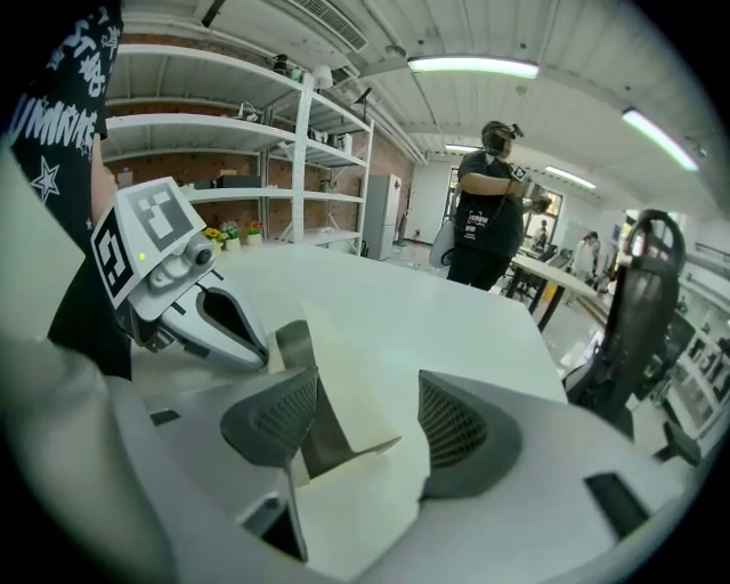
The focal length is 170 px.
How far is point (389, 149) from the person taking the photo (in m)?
3.29

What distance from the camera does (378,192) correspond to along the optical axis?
102.94 inches

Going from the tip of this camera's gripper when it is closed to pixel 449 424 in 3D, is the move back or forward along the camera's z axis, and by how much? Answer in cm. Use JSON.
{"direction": "back", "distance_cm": 4.1}

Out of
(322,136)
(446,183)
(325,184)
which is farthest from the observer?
(446,183)

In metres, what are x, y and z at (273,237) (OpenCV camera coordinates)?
(-0.940, -0.508, 1.574)

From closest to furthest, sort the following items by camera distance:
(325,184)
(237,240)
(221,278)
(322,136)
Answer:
(221,278), (237,240), (322,136), (325,184)

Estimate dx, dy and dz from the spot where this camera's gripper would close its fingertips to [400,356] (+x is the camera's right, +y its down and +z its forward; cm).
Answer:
(5.2, 3.6, 10.6)

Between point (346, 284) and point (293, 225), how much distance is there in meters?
1.14

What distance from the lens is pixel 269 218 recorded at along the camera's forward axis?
1.67 metres

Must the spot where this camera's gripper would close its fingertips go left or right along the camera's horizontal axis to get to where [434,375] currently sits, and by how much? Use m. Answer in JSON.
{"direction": "right", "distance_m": 0.045}

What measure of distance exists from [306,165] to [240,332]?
7.643ft

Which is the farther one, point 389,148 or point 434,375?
point 389,148

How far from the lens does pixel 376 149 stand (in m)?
2.93

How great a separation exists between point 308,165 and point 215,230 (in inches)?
58.03

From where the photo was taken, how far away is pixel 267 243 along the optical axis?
4.441 ft

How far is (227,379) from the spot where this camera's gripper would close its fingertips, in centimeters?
15.6

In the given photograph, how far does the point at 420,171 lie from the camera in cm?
442.6

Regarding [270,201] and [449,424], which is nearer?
[449,424]

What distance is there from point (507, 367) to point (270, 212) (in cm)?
214.3

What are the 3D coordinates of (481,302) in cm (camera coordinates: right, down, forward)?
(27.4, 3.5, 36.4)

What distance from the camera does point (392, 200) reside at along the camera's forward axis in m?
2.74

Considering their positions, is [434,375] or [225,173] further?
[225,173]

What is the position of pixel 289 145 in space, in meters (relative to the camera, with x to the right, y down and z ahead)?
(-0.655, -1.210, 1.135)

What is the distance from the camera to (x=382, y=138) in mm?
2959

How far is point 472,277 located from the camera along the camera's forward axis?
103.6 cm

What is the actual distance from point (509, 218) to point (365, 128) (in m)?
1.78

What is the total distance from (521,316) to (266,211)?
6.677 ft
